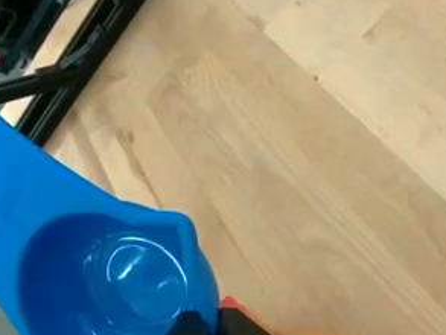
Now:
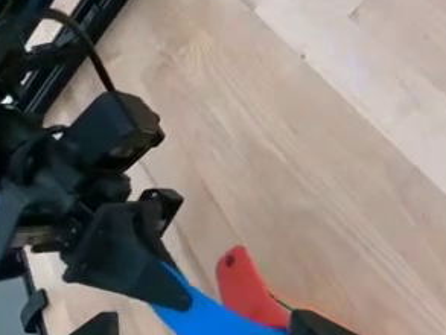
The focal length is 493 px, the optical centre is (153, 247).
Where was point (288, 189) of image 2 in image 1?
[304, 219]
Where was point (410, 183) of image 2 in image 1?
[435, 214]
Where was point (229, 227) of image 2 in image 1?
[242, 257]
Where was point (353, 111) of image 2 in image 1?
[372, 137]
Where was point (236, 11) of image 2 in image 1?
[244, 31]
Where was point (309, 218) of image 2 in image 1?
[328, 250]
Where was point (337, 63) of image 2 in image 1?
[352, 85]
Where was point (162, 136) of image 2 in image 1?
moved
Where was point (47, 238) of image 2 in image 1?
moved
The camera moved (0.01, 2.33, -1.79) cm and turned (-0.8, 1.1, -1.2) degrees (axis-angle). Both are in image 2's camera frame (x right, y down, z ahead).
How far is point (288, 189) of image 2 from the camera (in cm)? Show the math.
Same point in image 1: (304, 219)
Lens distortion: small
Corrected for the turn = (304, 219) rotated by (0.8, -1.1, 1.2) degrees = (294, 215)
Shift in y = 215 - 189 = 26 px
Pixels from centre = 215 - 247 = -32 px
Depth = (focal length * move down - pixels from centre * move ahead) / shift = (493 * 2.33 - (-32) * (-1.79)) / 26 = (1148.69 - 57.28) / 26 = 1091.41 / 26 = 42.0 cm
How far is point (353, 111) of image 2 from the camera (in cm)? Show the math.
Same point in image 1: (372, 137)
Lens distortion: small
Corrected for the turn = (372, 137) rotated by (0.8, -1.1, 1.2) degrees = (364, 135)
Shift in y = 135 - 111 = 24 px
Pixels from centre = 135 - 247 = -112 px
Depth = (focal length * move down - pixels from centre * move ahead) / shift = (493 * 2.33 - (-112) * (-1.79)) / 24 = (1148.69 - 200.48) / 24 = 948.21 / 24 = 39.5 cm
